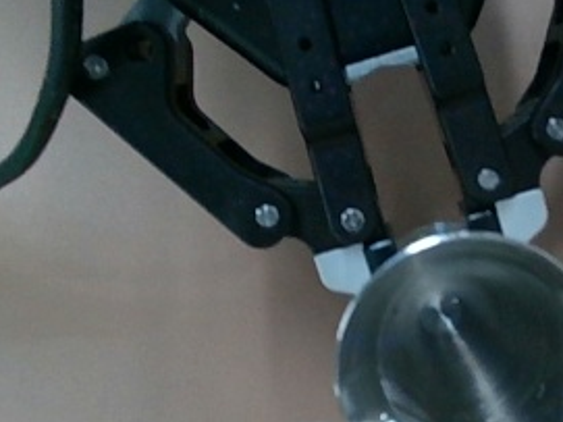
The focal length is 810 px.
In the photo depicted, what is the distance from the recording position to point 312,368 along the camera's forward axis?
0.951 feet

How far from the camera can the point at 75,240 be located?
361 mm

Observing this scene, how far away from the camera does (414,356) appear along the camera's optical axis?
145mm

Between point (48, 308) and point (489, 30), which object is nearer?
point (489, 30)

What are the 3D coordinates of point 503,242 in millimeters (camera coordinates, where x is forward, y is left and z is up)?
(133, -38, -5)

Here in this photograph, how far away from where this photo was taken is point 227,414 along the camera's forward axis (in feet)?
0.998

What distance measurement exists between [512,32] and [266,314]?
0.447ft

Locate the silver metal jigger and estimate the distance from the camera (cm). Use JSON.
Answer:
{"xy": [470, 352], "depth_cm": 14.3}

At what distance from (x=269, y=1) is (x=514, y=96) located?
13.2cm

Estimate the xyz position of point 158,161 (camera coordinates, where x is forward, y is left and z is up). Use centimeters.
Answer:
(17.8, 2.5, 1.0)

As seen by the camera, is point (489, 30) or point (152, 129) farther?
point (489, 30)

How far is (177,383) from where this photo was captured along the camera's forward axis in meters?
0.318

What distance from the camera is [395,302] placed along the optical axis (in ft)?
0.458

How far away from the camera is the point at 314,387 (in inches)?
11.34

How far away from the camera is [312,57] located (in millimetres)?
170

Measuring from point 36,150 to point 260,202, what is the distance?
0.051 meters

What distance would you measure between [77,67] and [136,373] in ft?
0.594

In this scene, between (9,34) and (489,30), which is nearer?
(489,30)
